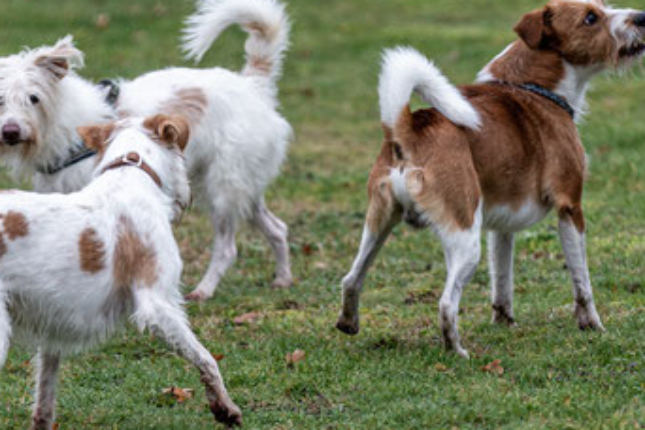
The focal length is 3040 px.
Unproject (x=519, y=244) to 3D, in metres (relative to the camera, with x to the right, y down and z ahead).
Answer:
(1.27, 0.19, 19.59)

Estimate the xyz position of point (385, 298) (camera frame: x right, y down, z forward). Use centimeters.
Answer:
(36, 47, 1719)

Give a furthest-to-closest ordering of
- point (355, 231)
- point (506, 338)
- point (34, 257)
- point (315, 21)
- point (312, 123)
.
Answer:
point (315, 21), point (312, 123), point (355, 231), point (506, 338), point (34, 257)

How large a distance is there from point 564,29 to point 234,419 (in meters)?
3.67

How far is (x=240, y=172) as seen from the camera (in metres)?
18.3

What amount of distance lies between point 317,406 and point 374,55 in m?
17.0

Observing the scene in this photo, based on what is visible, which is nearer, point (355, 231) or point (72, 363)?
point (72, 363)

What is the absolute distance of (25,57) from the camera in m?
17.6

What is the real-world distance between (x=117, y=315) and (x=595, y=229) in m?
7.24

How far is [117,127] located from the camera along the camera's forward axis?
540 inches

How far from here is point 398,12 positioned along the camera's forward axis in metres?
33.1

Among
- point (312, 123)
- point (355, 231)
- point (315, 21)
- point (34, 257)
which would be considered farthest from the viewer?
point (315, 21)

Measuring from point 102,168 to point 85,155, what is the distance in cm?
409

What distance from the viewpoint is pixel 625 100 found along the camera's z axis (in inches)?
1061

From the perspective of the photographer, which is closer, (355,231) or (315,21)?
(355,231)

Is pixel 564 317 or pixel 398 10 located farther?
pixel 398 10

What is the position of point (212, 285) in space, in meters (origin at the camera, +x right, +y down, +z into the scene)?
(-0.65, 0.42, 17.96)

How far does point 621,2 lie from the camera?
31.2 m

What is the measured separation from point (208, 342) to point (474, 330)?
1386 millimetres

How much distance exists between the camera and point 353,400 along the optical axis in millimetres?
13588

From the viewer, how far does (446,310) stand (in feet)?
47.0

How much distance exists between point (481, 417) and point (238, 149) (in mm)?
5594

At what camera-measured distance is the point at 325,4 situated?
33.8 meters
